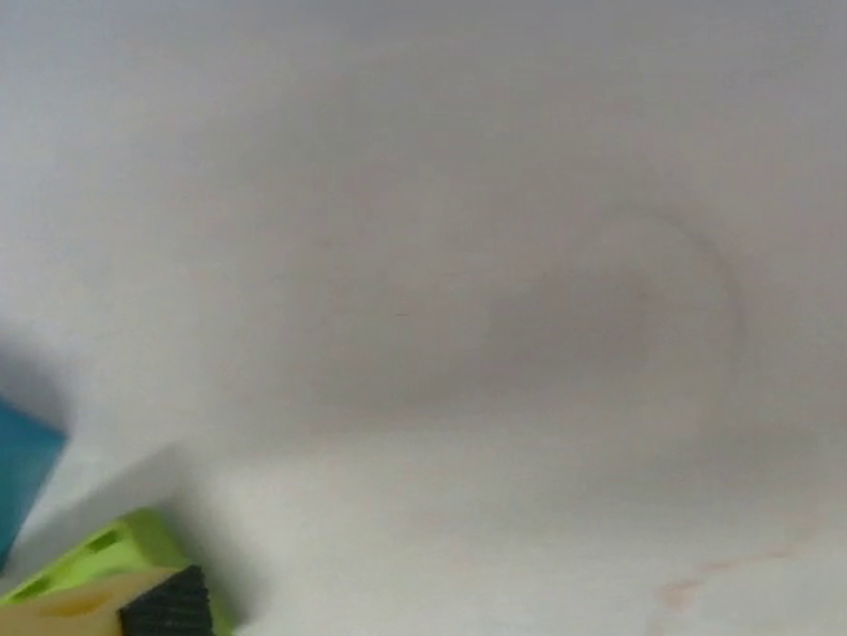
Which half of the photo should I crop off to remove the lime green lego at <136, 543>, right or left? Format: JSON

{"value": "left"}

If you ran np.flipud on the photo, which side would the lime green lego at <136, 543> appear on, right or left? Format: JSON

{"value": "left"}

